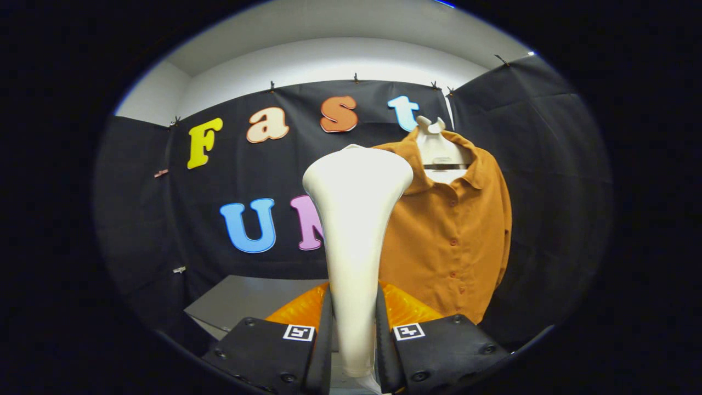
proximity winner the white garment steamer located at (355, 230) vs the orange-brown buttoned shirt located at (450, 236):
the white garment steamer
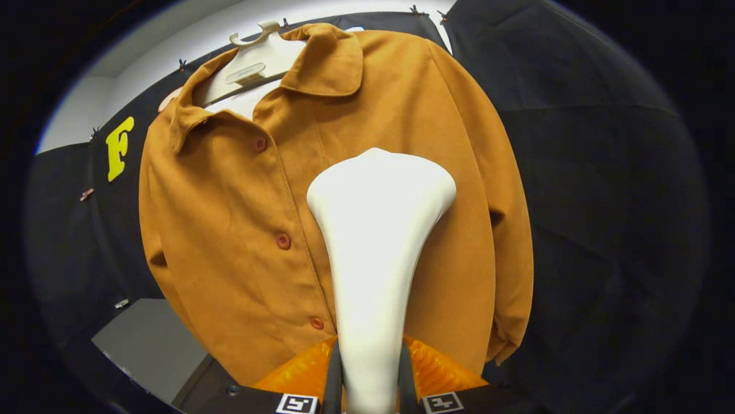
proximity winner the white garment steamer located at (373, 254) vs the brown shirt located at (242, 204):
the white garment steamer
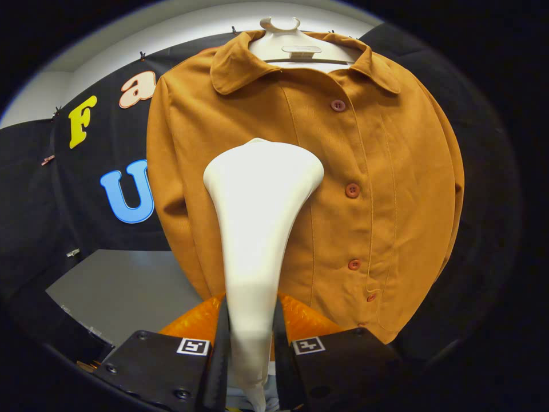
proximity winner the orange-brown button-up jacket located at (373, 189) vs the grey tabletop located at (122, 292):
the orange-brown button-up jacket
